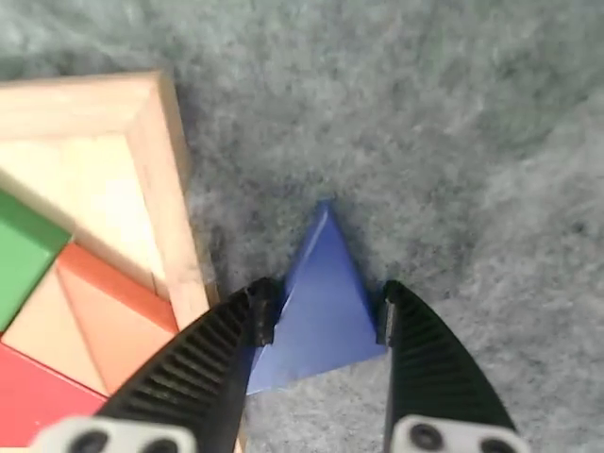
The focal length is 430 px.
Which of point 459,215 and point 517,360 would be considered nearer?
point 459,215

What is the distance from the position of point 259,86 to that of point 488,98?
5.0 centimetres

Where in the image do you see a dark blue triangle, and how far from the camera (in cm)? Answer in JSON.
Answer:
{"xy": [321, 302], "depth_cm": 11.2}

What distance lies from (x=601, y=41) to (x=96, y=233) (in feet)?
0.401

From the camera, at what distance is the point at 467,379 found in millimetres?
88

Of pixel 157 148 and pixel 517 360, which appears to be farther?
pixel 517 360

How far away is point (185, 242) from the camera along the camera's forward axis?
0.102 metres

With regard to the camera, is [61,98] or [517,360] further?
[517,360]

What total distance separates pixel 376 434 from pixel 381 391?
22 millimetres

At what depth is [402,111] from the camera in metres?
0.095

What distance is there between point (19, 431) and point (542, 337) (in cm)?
16.7

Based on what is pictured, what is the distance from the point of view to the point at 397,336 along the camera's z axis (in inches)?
4.01

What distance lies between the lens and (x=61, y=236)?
0.356 ft

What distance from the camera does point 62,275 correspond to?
0.108m

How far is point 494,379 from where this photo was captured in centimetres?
13.2

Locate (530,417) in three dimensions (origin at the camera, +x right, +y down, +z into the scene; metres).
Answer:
(0.076, 0.064, 0.140)

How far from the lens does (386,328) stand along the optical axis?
0.351ft

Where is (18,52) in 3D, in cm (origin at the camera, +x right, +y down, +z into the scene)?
(-6.0, -3.6, 9.2)
